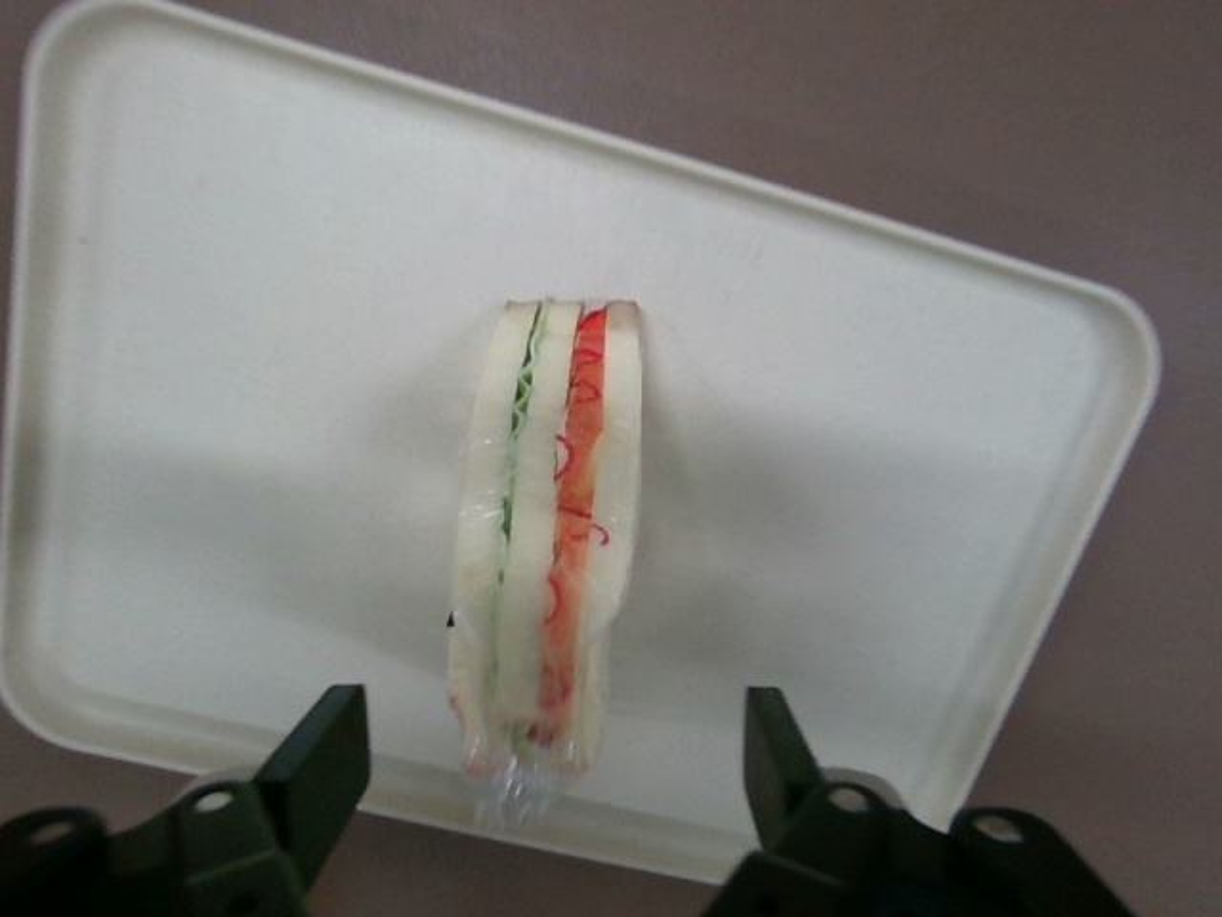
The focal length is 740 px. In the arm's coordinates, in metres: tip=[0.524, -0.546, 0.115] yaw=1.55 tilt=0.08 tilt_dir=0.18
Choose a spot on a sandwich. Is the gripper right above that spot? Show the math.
Sandwich: pixel (545, 547)
Going straight down, the gripper lands at: (567, 637)
Error right in the picture ≈ -0.005 m
Error up in the picture ≈ 0.024 m
Picture right, in the arm's axes = (cos(yaw), sin(yaw)) = (cos(1.55), sin(1.55)) = (0.021, 1.000)
Picture up, in the arm's axes = (-sin(yaw), cos(yaw)) = (-1.000, 0.021)
Move = error right × picture right + error up × picture up = -0.005 × (0.021, 1.000) + 0.024 × (-1.000, 0.021) = (-0.024, -0.004) m
New position = tip + move = (0.524, -0.546) + (-0.024, -0.004) = (0.500, -0.550) m
Distance to move = √((-0.024)² + (-0.004)²) = 0.024 m
Lined up (within 0.02 m)? 0.024 ≥ 0.02, so no
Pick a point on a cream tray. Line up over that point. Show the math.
Cream tray: pixel (231, 342)
Going straight down, the gripper lands at: (567, 637)
Error right in the picture ≈ -0.117 m
Error up in the picture ≈ 0.073 m
Picture right, in the arm's axes = (cos(yaw), sin(yaw)) = (cos(1.55), sin(1.55)) = (0.021, 1.000)
Picture up, in the arm's axes = (-sin(yaw), cos(yaw)) = (-1.000, 0.021)
Move = error right × picture right + error up × picture up = -0.117 × (0.021, 1.000) + 0.073 × (-1.000, 0.021) = (-0.075, -0.115) m
New position = tip + move = (0.524, -0.546) + (-0.075, -0.115) = (0.449, -0.661) m
Distance to move = √((-0.075)² + (-0.115)²) = 0.137 m
Lined up before the move (within 0.02 m)? 0.137 ≥ 0.02, so no
